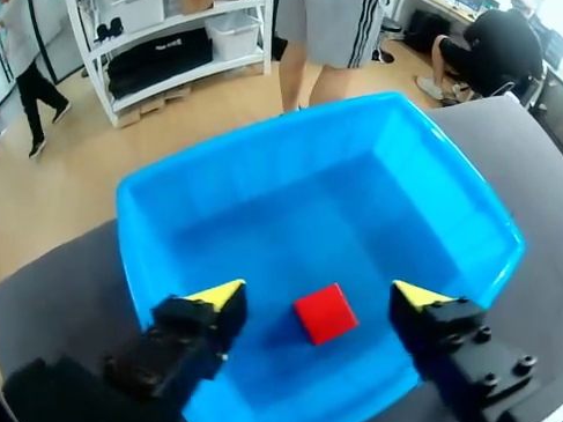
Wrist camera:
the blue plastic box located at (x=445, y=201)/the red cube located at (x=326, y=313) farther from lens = the blue plastic box
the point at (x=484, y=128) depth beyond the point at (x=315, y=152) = 3.3 inches
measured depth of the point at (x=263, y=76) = 57.3 inches
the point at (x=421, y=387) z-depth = 5.0 inches
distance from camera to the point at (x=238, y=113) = 50.2 inches
